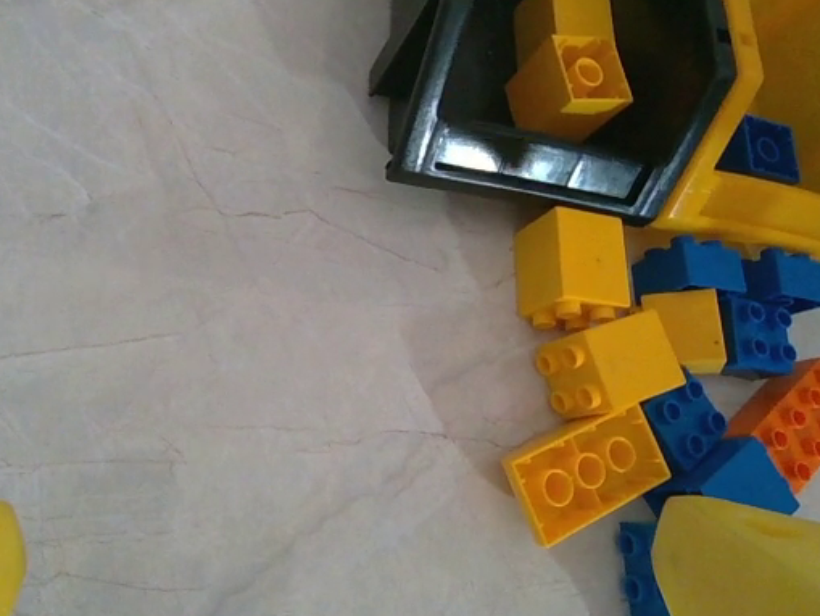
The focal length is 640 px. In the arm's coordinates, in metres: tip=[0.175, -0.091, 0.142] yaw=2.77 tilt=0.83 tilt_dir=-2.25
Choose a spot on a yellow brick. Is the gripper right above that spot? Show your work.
Yellow brick: at (583, 470)
Where the gripper would land: (211, 520)
Offset right in the picture ~ 0.137 m
Offset up in the picture ~ 0.017 m
Picture right, in the arm's axes = (cos(yaw), sin(yaw)) = (cos(2.77), sin(2.77)) = (-0.932, 0.363)
Picture up, in the arm's axes = (-sin(yaw), cos(yaw)) = (-0.363, -0.932)
Move = offset right * picture right + offset up * picture up = 0.137 * (-0.932, 0.363) + 0.017 * (-0.363, -0.932) = (-0.134, 0.034) m
New position = tip + move = (0.175, -0.091) + (-0.134, 0.034) = (0.041, -0.057) m
Distance to move = sqrt((-0.134)**2 + 0.034**2) = 0.138 m
Lined up (within 0.02 m)? 0.138 >= 0.02, so no
